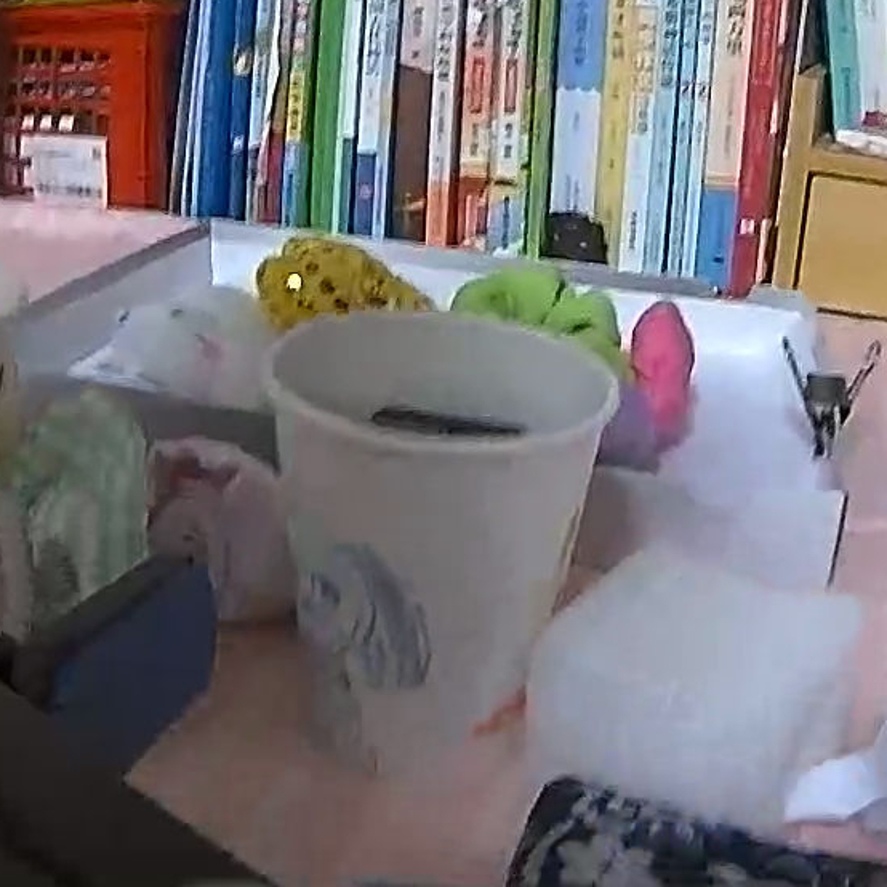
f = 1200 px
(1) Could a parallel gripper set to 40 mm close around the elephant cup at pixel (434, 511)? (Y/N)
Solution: N
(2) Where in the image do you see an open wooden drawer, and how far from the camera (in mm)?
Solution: The camera can't see the open wooden drawer from here.
